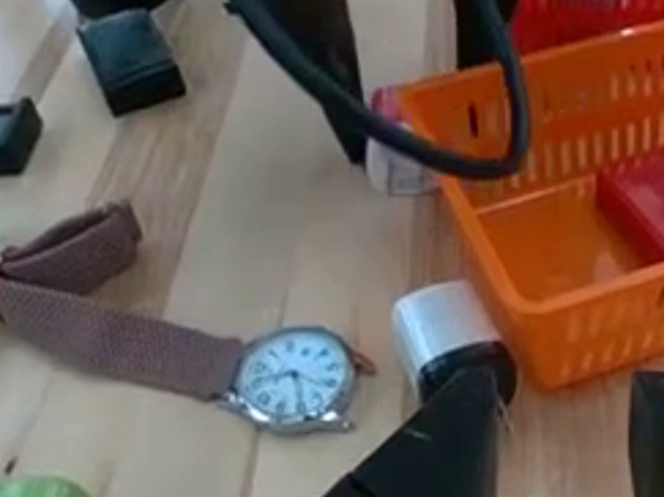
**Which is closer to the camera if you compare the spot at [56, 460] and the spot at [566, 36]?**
the spot at [56, 460]

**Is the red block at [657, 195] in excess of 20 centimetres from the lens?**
yep

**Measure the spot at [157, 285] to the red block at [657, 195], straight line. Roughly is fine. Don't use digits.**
nineteen centimetres

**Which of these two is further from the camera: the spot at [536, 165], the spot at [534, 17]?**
the spot at [534, 17]

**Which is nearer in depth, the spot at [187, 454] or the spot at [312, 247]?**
the spot at [187, 454]

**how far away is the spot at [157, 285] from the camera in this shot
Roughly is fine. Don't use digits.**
thirty-four centimetres

